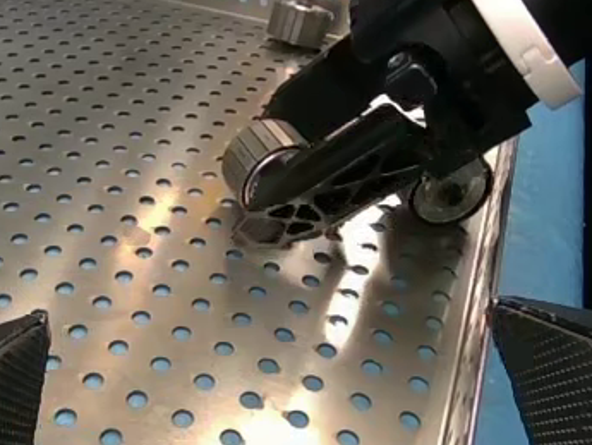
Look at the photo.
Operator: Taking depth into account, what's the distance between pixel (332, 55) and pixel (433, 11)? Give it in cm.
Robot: 6.2 cm
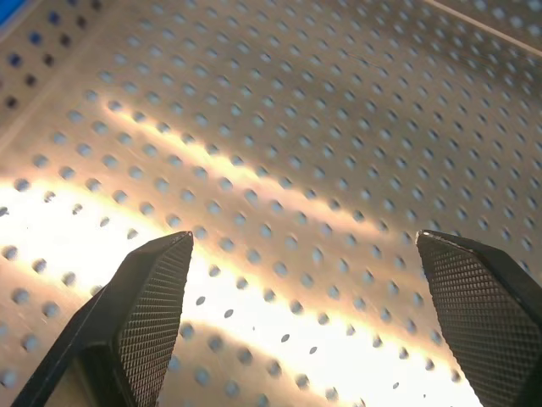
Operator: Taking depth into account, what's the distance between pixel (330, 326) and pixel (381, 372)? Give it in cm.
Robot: 3.8 cm
